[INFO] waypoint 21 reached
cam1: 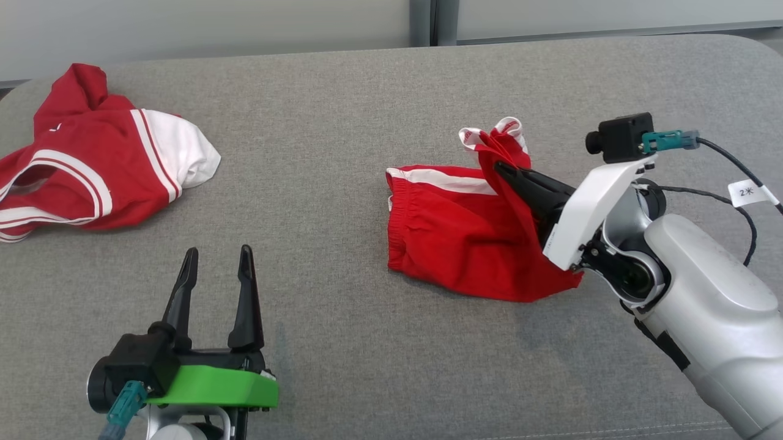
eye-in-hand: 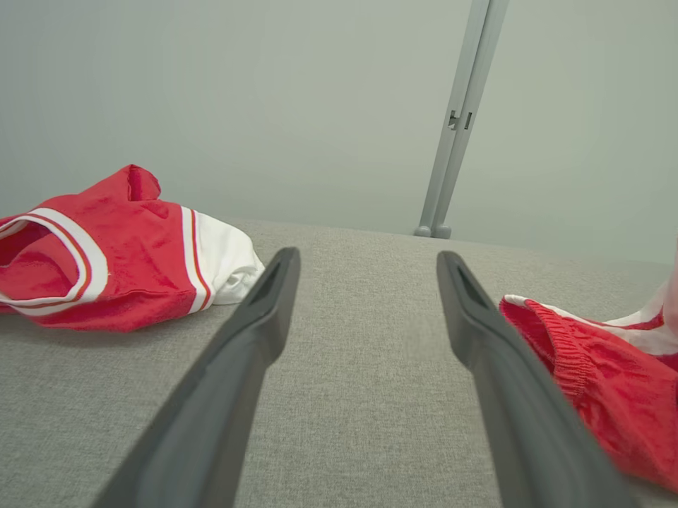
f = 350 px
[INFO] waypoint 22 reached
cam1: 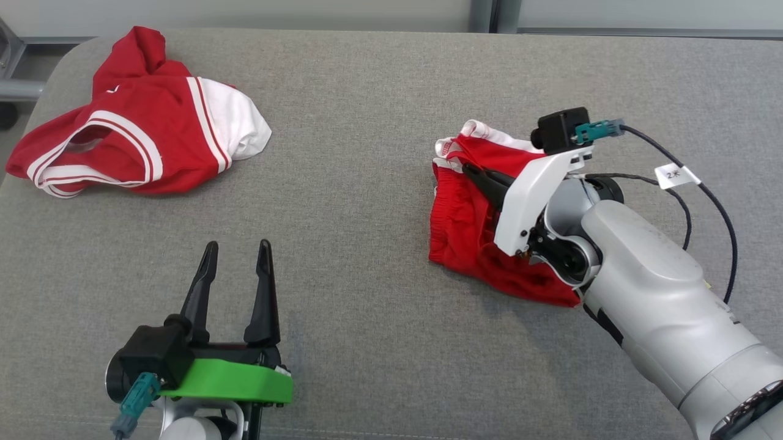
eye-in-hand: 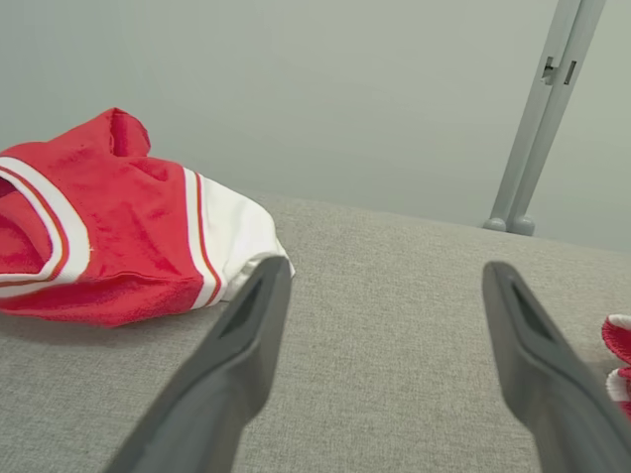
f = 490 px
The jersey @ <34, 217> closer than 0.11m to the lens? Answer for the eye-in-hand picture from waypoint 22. no
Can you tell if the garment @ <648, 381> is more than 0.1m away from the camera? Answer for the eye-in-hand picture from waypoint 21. yes
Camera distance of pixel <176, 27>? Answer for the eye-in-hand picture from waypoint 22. 0.684m
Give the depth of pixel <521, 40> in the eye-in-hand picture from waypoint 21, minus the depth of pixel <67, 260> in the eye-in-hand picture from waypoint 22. 0.343m
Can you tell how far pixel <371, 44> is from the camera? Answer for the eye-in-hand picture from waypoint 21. 0.594m
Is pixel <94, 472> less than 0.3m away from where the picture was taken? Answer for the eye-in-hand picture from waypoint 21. yes
